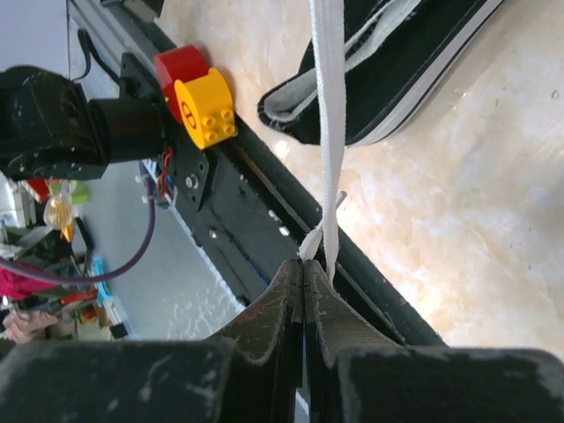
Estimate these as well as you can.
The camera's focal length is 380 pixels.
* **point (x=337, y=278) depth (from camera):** 27.2 cm
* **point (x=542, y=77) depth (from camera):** 14.6 cm
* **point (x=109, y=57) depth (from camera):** 50.0 cm
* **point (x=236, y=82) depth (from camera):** 30.7 cm
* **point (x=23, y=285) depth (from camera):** 240.5 cm
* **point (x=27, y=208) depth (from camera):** 120.7 cm
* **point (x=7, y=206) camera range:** 119.3 cm
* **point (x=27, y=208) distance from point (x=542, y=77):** 137.4 cm
